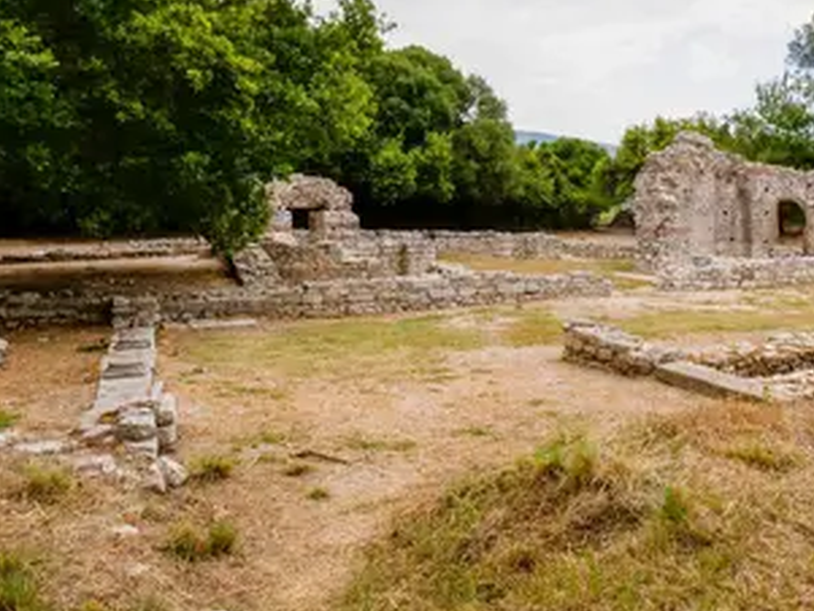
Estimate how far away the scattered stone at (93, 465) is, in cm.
469.1
